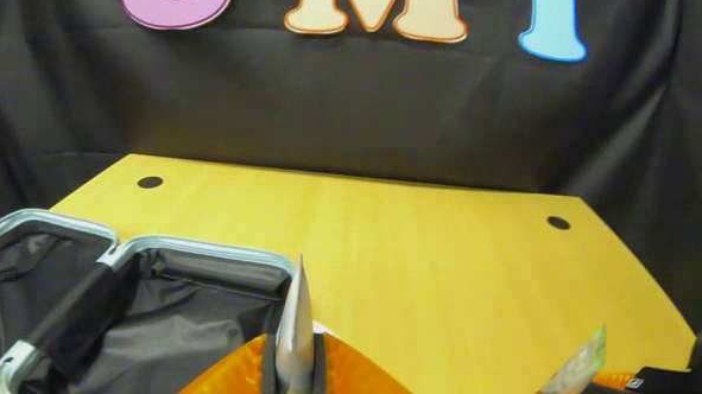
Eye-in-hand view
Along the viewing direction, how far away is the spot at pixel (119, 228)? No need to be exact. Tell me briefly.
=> The spot at pixel (119, 228) appears at a camera distance of 54 centimeters.
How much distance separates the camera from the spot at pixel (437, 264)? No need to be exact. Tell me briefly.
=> Measured from the camera, the spot at pixel (437, 264) is 58 centimeters away.
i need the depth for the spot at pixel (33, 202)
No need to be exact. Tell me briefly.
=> In camera coordinates, the spot at pixel (33, 202) has a depth of 78 centimeters.
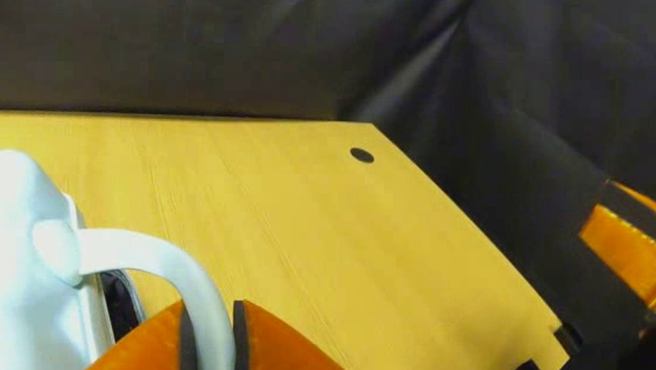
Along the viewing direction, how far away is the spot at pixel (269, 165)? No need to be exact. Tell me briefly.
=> The spot at pixel (269, 165) appears at a camera distance of 69 centimeters.
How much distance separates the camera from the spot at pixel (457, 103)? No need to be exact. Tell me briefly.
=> Measured from the camera, the spot at pixel (457, 103) is 103 centimeters away.
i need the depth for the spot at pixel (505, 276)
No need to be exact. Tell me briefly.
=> In camera coordinates, the spot at pixel (505, 276) has a depth of 72 centimeters.
